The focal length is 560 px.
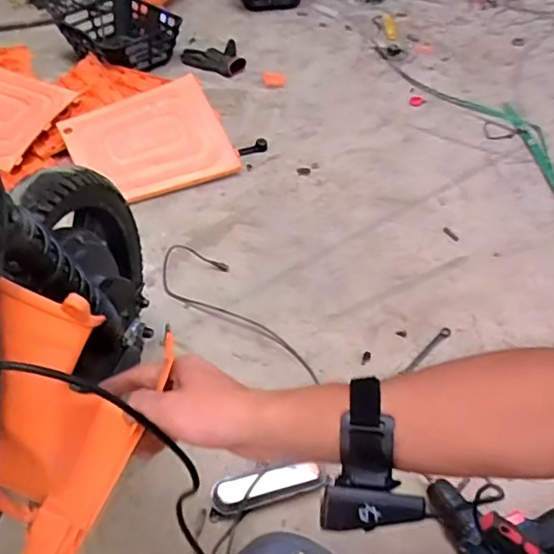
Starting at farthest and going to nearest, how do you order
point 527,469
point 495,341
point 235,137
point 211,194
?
point 235,137
point 211,194
point 495,341
point 527,469

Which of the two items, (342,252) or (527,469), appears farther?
(342,252)

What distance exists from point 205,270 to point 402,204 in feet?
1.464

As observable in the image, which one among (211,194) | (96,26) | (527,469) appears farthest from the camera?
(96,26)

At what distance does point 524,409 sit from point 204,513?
19.79 inches

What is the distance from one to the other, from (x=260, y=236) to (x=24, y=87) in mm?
692

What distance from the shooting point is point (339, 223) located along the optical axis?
1.148m

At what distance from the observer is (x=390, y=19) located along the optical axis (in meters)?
1.942

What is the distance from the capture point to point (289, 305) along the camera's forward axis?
3.235 ft

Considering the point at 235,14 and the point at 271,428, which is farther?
the point at 235,14

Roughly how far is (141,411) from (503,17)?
209.0 centimetres

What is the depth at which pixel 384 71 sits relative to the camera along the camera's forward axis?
1644 mm

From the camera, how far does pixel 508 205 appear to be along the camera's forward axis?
46.91 inches

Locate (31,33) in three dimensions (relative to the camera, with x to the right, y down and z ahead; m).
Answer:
(-0.772, -0.764, 1.760)

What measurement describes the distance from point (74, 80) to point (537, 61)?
4.321 ft

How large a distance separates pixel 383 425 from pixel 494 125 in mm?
1249

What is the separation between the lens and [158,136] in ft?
4.046

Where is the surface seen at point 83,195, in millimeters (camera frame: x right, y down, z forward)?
(-228, -96, 658)

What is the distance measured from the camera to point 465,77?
1605 mm

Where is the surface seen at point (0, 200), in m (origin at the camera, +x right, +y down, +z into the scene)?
(-0.188, -0.052, 0.379)

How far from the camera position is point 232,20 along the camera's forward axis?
187.9 cm

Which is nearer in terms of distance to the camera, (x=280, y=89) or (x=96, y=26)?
(x=280, y=89)

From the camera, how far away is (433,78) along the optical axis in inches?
63.67
